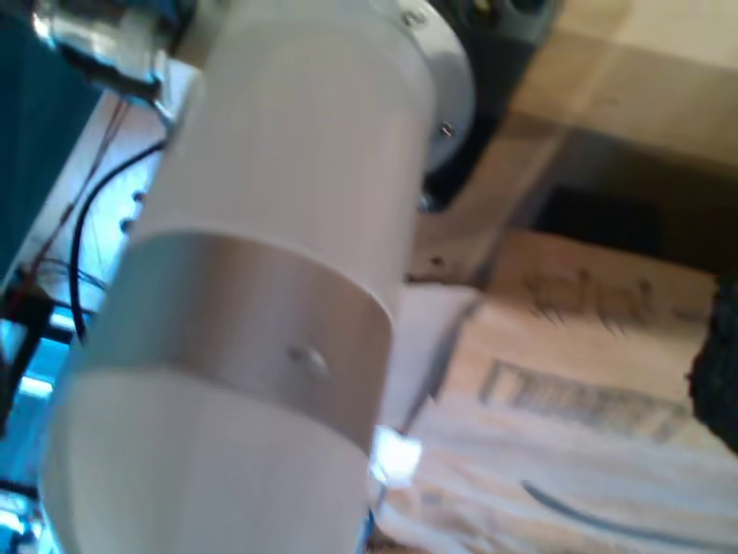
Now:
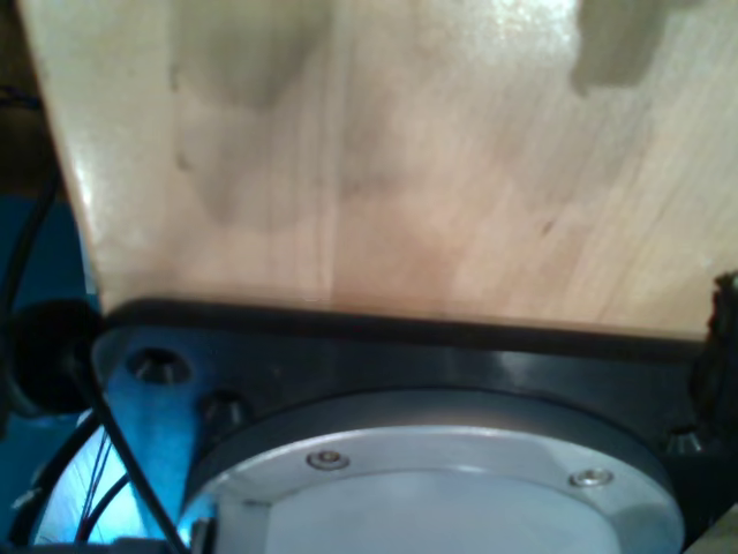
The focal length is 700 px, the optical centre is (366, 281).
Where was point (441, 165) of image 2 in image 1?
out of view
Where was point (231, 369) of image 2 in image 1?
out of view
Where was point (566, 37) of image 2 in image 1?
out of view
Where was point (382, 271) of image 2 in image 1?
out of view
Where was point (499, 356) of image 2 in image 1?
out of view
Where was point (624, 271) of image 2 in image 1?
out of view
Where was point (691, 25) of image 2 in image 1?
out of view
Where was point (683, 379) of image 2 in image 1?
out of view
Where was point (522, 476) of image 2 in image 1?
[388, 10]
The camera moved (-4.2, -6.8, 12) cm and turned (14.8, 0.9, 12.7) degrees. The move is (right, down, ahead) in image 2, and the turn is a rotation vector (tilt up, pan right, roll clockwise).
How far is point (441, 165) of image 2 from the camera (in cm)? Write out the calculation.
Match in image 1: out of view, so can't triangulate
Estimated depth: about 10.9 cm
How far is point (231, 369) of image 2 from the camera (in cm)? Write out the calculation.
Match in image 1: out of view, so can't triangulate
Estimated depth: about 14.0 cm
